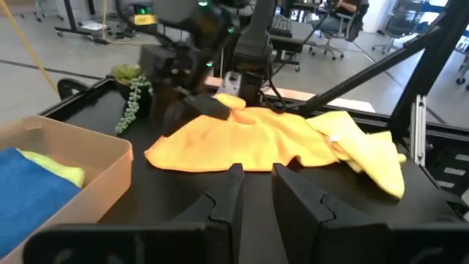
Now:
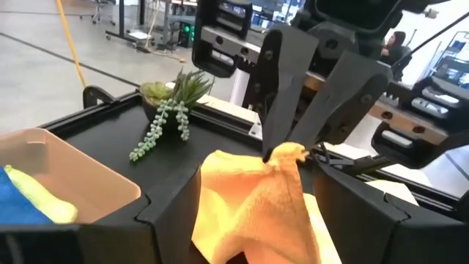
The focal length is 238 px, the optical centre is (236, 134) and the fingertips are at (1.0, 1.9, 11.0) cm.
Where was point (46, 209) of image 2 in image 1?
[62, 173]
